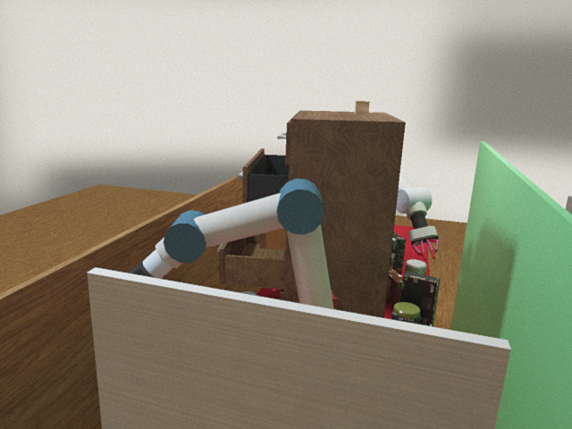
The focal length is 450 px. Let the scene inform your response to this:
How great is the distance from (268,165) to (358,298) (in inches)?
21.71

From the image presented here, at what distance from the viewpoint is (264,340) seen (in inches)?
24.12

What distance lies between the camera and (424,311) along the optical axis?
1278mm

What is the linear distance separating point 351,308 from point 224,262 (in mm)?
375

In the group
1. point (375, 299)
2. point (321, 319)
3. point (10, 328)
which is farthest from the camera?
point (375, 299)

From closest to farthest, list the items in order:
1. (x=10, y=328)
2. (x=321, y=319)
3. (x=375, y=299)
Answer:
(x=321, y=319), (x=10, y=328), (x=375, y=299)

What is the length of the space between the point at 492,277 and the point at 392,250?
321mm

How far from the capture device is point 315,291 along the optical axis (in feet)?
3.07

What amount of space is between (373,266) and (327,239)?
0.467 ft

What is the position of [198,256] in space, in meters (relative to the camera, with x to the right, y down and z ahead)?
(-0.188, 0.090, 0.959)

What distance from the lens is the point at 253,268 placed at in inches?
49.69

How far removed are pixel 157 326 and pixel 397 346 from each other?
341 millimetres

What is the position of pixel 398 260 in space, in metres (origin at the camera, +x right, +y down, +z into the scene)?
(0.397, 0.164, 1.633)

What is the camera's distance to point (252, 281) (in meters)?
1.27

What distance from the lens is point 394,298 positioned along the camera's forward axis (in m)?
1.45

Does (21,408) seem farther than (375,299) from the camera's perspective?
No

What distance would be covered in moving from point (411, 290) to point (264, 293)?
485mm

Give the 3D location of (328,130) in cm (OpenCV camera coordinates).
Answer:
(10.5, -21.0, 112.7)

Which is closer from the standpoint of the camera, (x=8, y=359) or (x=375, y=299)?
(x=8, y=359)

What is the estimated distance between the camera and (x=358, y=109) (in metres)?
1.34

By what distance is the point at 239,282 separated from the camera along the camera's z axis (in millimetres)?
1278

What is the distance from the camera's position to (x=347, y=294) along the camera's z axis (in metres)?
1.25
